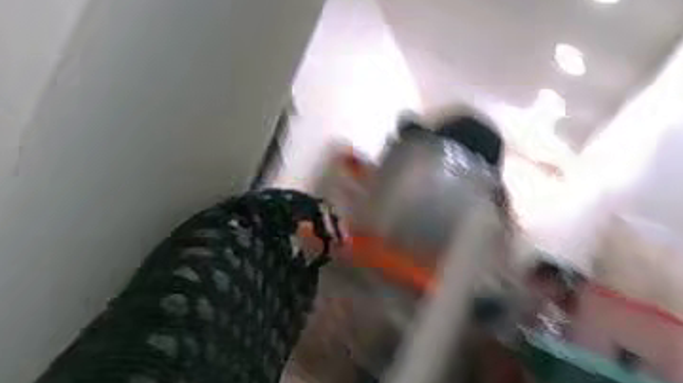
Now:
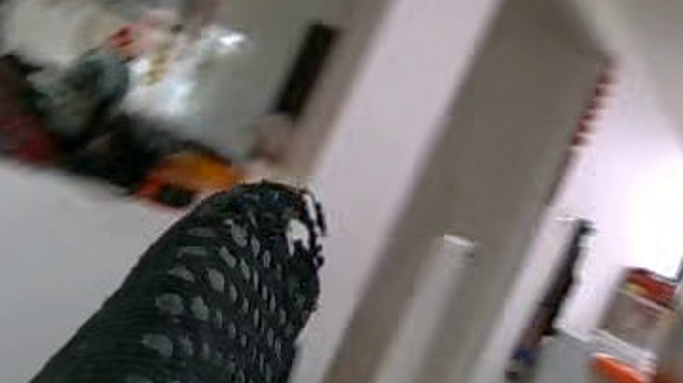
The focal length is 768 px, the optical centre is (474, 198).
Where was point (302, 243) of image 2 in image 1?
on the gripper
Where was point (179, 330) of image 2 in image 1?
on the gripper
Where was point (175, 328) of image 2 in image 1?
on the gripper
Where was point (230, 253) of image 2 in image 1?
on the gripper
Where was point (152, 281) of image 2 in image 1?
on the gripper
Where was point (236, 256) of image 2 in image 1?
on the gripper
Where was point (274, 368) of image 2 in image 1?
on the gripper
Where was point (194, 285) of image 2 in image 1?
on the gripper
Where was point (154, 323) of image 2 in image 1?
on the gripper
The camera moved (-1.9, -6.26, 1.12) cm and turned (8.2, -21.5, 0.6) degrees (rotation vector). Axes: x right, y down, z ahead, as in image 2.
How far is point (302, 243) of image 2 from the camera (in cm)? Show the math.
Match in image 1: it moves with the camera, so can't triangulate
Estimated depth: about 8.9 cm
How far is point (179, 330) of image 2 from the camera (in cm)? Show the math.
Match in image 1: it moves with the camera, so can't triangulate
Estimated depth: about 7.1 cm
